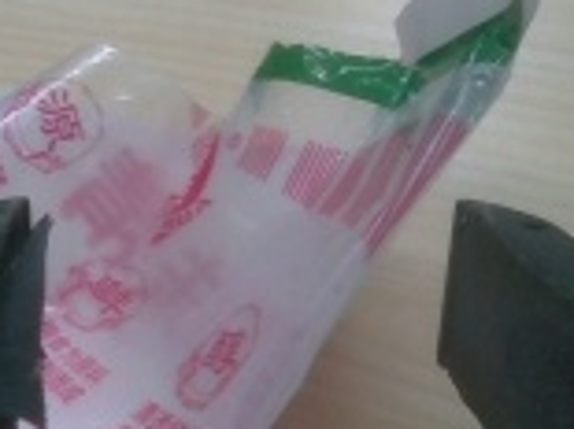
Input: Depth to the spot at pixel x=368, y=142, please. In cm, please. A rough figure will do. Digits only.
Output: 15
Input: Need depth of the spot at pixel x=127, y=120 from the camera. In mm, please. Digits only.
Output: 166
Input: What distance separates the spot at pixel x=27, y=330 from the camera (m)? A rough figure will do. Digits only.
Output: 0.08
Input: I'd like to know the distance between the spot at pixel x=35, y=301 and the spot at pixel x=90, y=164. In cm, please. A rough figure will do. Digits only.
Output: 8
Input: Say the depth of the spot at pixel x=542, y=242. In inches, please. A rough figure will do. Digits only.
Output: 4
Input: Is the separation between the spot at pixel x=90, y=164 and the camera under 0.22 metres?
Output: yes
